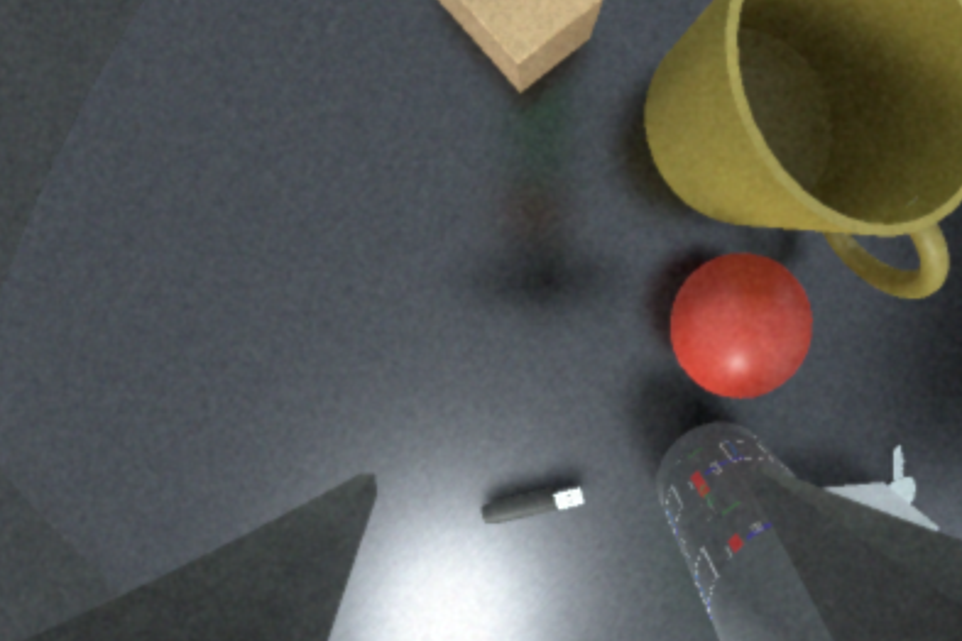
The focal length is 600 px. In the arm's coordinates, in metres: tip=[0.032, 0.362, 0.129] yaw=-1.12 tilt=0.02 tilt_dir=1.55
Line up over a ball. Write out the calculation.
Ball: pixel (740, 326)
Where the gripper would land: (549, 340)
Offset right in the image ≈ 0.064 m
Offset up in the image ≈ 0.016 m
Image right, in the arm's axes = (cos(yaw), sin(yaw)) = (cos(-1.12), sin(-1.12)) = (0.436, -0.900)
Image up, in the arm's axes = (-sin(yaw), cos(yaw)) = (0.900, 0.436)
Move = offset right × image right + offset up × image up = 0.064 × (0.436, -0.900) + 0.016 × (0.900, 0.436) = (0.042, -0.051) m
Goal = tip + move = (0.032, 0.362) + (0.042, -0.051) = (0.074, 0.311) m
Distance to move = √(0.042² + (-0.051)²) = 0.066 m
Lined up already (within 0.02 m)? 0.066 ≥ 0.02, so no
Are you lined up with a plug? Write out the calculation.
Plug: pixel (532, 505)
Where the gripper would land: (549, 340)
Offset right in the image ≈ -0.007 m
Offset up in the image ≈ -0.073 m
Image right, in the arm's axes = (cos(yaw), sin(yaw)) = (cos(-1.12), sin(-1.12)) = (0.436, -0.900)
Image up, in the arm's axes = (-sin(yaw), cos(yaw)) = (0.900, 0.436)
Move = offset right × image right + offset up × image up = -0.007 × (0.436, -0.900) + (-0.073) × (0.900, 0.436) = (-0.069, -0.026) m
Goal = tip + move = (0.032, 0.362) + (-0.069, -0.026) = (-0.037, 0.336) m
Distance to move = √((-0.069)² + (-0.026)²) = 0.074 m
Lined up (within 0.02 m)? 0.074 ≥ 0.02, so no
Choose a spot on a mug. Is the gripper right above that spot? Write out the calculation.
Mug: pixel (831, 96)
Where the gripper would land: (549, 340)
Offset right in the image ≈ 0.126 m
Offset up in the image ≈ 0.108 m
Image right, in the arm's axes = (cos(yaw), sin(yaw)) = (cos(-1.12), sin(-1.12)) = (0.436, -0.900)
Image up, in the arm's axes = (-sin(yaw), cos(yaw)) = (0.900, 0.436)
Move = offset right × image right + offset up × image up = 0.126 × (0.436, -0.900) + 0.108 × (0.900, 0.436) = (0.152, -0.066) m
Goal = tip + move = (0.032, 0.362) + (0.152, -0.066) = (0.184, 0.296) m
Distance to move = √(0.152² + (-0.066)²) = 0.166 m
Lined up (within 0.02 m)? 0.166 ≥ 0.02, so no
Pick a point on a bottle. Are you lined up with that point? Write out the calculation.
Bottle: pixel (755, 578)
Where the gripper would land: (549, 340)
Offset right in the image ≈ 0.057 m
Offset up in the image ≈ -0.049 m
Image right, in the arm's axes = (cos(yaw), sin(yaw)) = (cos(-1.12), sin(-1.12)) = (0.436, -0.900)
Image up, in the arm's axes = (-sin(yaw), cos(yaw)) = (0.900, 0.436)
Move = offset right × image right + offset up × image up = 0.057 × (0.436, -0.900) + (-0.049) × (0.900, 0.436) = (-0.019, -0.073) m
Goal = tip + move = (0.032, 0.362) + (-0.019, -0.073) = (0.013, 0.289) m
Distance to move = √((-0.019)² + (-0.073)²) = 0.075 m
Lined up (within 0.02 m)? 0.075 ≥ 0.02, so no
